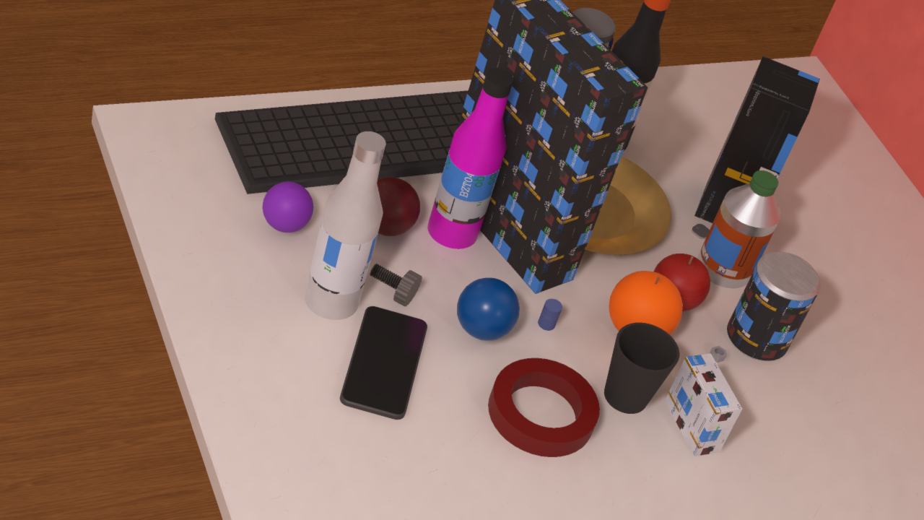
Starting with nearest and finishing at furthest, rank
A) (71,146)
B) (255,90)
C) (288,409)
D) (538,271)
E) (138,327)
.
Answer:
(288,409)
(538,271)
(138,327)
(71,146)
(255,90)

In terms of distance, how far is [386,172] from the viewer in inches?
77.87

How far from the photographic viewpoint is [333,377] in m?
1.752

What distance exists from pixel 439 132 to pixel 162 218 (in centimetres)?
37.2

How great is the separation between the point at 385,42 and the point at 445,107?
152.0 cm

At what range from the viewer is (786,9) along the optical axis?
4.014 m

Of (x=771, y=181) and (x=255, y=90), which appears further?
(x=255, y=90)

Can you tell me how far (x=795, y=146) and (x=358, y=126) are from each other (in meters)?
0.598

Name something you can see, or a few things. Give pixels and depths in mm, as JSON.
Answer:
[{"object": "can", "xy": [773, 306], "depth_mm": 1851}, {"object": "bottle", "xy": [741, 231], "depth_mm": 1927}]

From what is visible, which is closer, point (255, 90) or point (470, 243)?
point (470, 243)

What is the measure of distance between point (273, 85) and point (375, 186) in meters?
1.730

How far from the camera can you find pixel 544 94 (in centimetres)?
179.0

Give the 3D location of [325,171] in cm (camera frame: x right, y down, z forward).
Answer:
(-15.8, -10.3, 195.1)

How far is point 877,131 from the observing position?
2270 millimetres

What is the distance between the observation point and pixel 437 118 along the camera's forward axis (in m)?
2.062

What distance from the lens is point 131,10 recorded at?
3.455 metres

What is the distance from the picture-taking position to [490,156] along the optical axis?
1837mm

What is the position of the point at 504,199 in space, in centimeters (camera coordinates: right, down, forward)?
(4.9, -6.8, 190.3)
